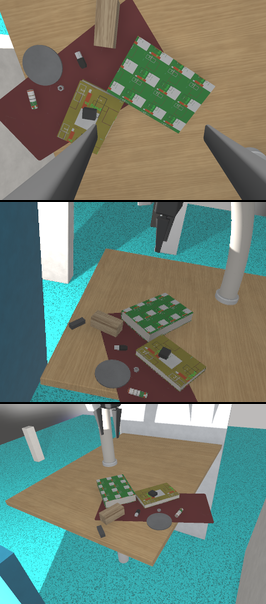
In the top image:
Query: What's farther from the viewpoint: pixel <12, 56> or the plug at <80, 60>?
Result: Pixel <12, 56>.
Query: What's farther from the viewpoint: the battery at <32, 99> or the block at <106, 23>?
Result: The battery.
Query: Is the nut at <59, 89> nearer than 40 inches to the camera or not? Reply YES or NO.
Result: YES.
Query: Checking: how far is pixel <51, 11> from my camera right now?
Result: 36.1 centimetres.
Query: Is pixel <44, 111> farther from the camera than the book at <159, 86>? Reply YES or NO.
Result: YES.
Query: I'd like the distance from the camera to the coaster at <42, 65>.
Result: 39.2 centimetres.
